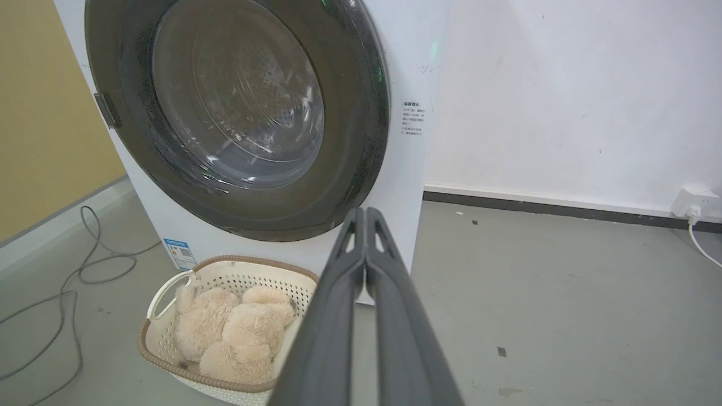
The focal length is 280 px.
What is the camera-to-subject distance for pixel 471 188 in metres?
0.98

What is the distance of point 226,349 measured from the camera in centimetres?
47.9

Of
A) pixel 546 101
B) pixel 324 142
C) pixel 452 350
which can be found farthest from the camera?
pixel 546 101

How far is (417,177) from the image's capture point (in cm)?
43.7

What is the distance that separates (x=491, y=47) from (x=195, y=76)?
2.399ft

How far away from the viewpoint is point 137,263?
0.80 metres

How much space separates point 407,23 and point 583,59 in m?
0.68

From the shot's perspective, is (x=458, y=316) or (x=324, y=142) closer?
(x=324, y=142)

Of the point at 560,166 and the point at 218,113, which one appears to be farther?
the point at 560,166

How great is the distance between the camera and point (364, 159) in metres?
0.39

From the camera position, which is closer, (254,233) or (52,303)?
(254,233)

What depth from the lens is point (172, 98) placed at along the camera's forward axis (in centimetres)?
47.7

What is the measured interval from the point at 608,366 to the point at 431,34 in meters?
0.73

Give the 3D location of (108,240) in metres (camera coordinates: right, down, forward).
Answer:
(-0.831, 0.133, 0.888)

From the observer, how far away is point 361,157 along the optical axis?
1.285 feet

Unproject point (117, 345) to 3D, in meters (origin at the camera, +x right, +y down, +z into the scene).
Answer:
(-0.538, 0.325, 0.590)

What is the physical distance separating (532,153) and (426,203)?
379 millimetres

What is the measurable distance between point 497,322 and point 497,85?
64.3 centimetres

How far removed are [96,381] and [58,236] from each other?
0.68 meters

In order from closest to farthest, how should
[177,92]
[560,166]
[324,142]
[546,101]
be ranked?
[324,142] → [177,92] → [546,101] → [560,166]

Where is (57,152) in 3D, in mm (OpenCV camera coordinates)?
(-990, -157, 859)

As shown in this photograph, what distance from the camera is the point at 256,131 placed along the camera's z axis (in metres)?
0.51

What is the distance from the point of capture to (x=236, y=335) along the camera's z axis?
1.620 ft
